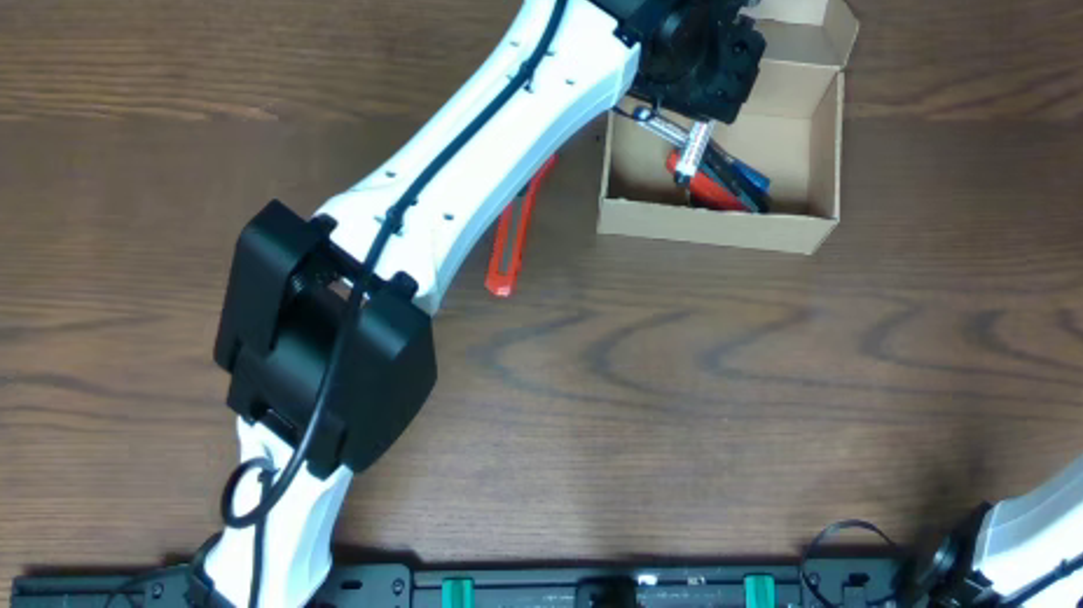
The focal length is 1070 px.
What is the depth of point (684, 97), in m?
0.713
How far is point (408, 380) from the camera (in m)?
0.491
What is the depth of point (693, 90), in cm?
70.5
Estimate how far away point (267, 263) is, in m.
0.463
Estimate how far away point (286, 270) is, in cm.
46.0
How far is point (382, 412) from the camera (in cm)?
48.7
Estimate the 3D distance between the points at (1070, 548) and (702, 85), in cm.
35.3
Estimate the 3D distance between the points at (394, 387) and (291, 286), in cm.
8.7
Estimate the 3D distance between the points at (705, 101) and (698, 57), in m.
0.046
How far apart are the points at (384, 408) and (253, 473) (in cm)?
12.6
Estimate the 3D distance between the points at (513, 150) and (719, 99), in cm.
24.2
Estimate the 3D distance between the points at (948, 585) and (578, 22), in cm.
46.1
